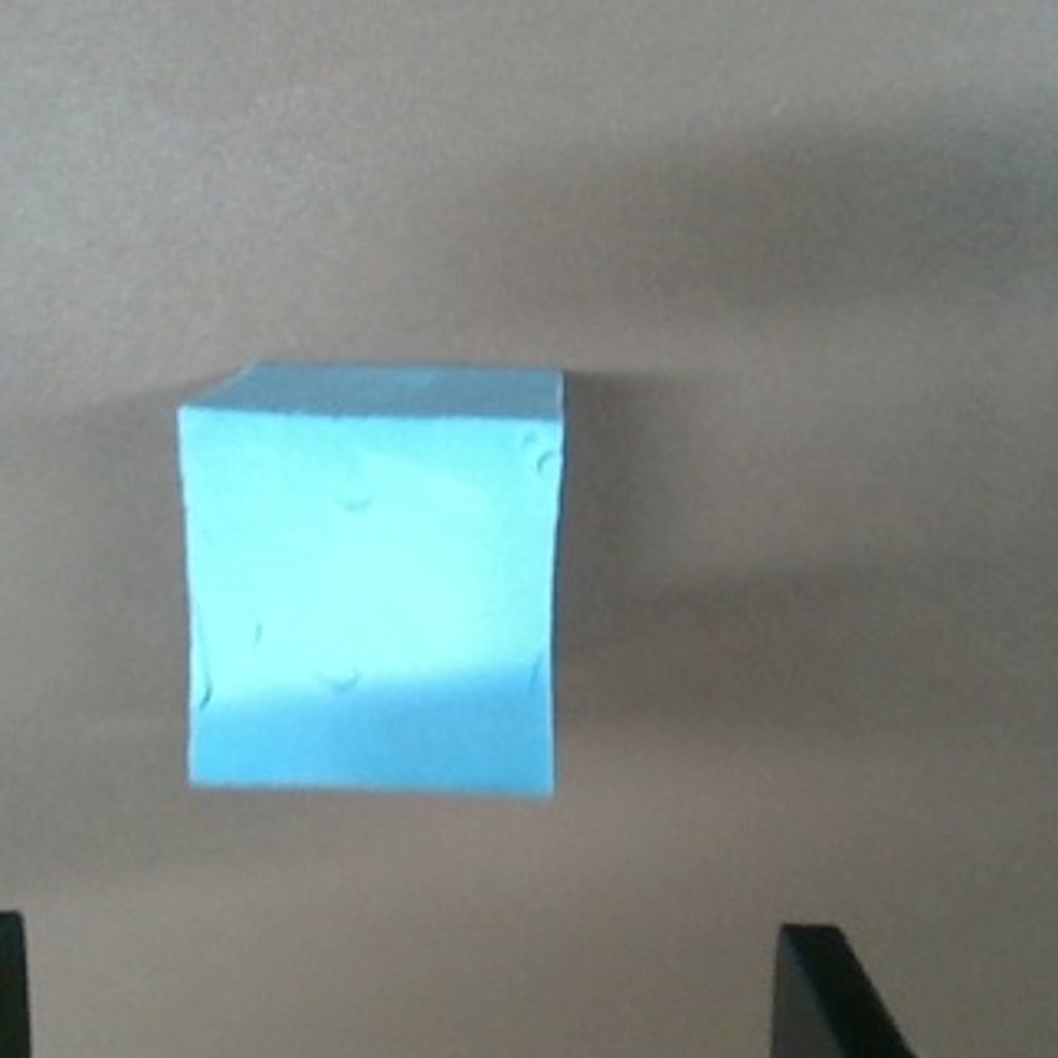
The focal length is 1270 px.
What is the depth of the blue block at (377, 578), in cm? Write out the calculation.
Actual size ≈ 5.2 cm
Edge pixels: (188, 575), (551, 582)
Size in the image = √((551 - 188)² + (582 - 575)²) = 363 px
Distance = focal length × actual size / size in the image = 1270 × 5.2 / 363 = 18.2 cm
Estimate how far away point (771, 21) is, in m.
0.23
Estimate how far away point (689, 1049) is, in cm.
27.4
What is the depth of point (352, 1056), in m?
0.28
